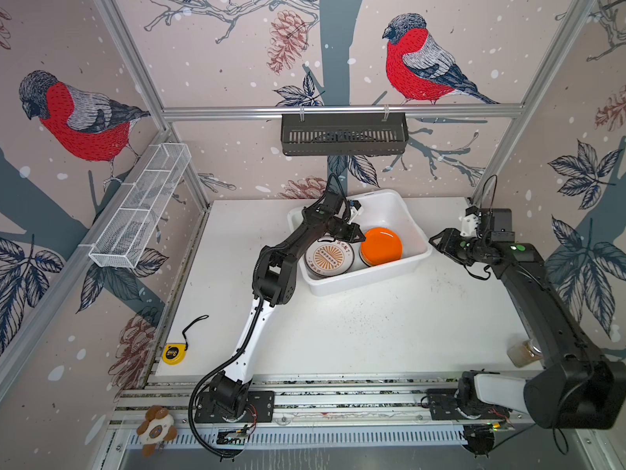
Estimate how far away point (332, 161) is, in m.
1.136
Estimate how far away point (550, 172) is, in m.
0.828
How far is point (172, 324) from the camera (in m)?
0.902
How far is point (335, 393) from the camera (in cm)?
78.2
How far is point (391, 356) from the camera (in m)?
0.829
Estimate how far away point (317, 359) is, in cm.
82.5
